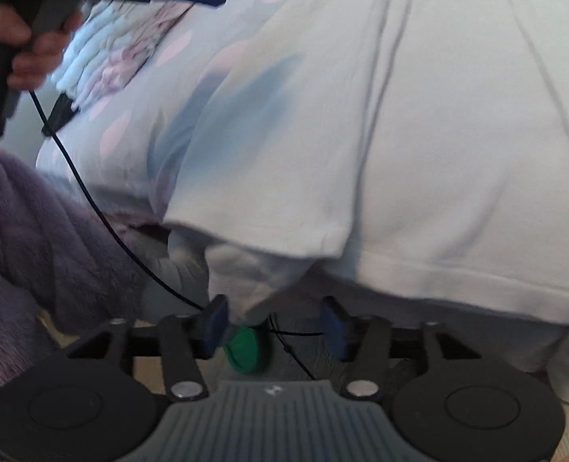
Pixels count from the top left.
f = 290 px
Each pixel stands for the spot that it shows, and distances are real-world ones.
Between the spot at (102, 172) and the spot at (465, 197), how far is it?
The distance is about 12.7 inches.
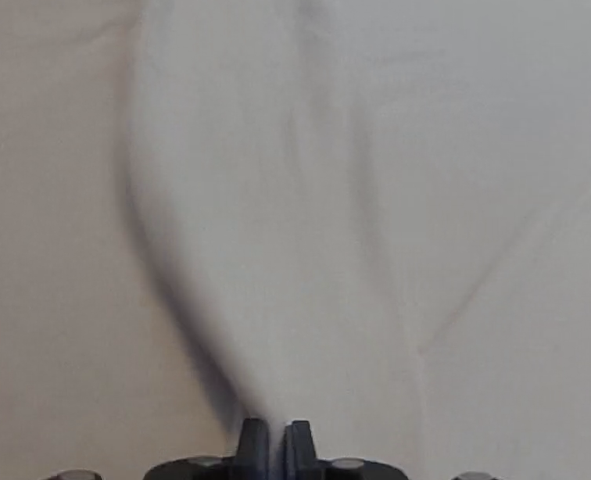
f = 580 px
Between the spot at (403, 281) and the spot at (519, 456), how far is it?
The distance is about 3.2 inches.
